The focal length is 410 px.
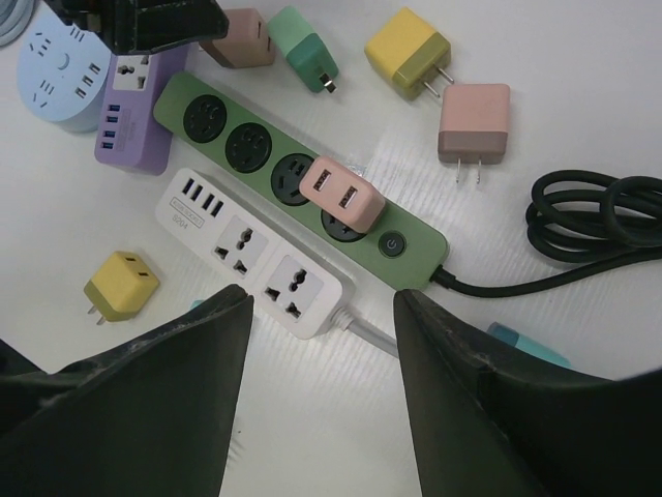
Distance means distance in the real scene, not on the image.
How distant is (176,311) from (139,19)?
21.0 centimetres

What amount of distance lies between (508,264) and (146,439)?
0.804 feet

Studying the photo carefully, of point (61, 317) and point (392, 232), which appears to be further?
point (61, 317)

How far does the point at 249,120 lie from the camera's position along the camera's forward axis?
0.293 m

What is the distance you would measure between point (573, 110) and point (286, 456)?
30.8cm

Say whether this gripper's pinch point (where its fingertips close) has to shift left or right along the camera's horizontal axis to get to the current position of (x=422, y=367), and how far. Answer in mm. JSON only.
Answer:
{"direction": "right", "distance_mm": 27}

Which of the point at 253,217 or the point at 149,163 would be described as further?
the point at 149,163

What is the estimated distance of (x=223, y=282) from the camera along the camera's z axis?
321 millimetres

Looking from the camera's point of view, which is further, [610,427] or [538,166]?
[538,166]

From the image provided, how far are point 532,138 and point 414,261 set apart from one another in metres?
0.114

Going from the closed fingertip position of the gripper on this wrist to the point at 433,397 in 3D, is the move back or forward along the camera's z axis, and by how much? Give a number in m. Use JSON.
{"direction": "back", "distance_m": 0.054}

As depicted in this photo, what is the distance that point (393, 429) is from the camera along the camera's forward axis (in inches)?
10.85

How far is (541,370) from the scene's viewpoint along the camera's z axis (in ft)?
0.240

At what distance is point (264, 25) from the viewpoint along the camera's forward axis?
0.974 ft

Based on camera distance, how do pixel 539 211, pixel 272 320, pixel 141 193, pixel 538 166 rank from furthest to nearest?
1. pixel 141 193
2. pixel 272 320
3. pixel 538 166
4. pixel 539 211

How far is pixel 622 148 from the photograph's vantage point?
0.817ft

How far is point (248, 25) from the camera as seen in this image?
28.6 centimetres

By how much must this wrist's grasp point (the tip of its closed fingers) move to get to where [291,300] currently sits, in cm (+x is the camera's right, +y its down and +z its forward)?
(-2.2, 1.8, 12.3)

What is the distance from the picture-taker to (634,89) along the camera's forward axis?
0.249 m

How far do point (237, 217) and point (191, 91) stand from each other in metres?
0.108

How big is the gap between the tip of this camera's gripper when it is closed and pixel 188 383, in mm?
69

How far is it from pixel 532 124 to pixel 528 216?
0.063 meters

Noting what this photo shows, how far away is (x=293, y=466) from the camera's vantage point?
294 millimetres

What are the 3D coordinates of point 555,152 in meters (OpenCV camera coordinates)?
(0.147, -0.060, 0.259)

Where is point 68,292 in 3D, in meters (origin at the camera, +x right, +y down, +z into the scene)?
(-0.235, 0.043, 0.365)

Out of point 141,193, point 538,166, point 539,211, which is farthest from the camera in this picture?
point 141,193

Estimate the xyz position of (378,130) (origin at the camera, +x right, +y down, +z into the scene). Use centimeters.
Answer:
(3.6, -8.3, 29.4)
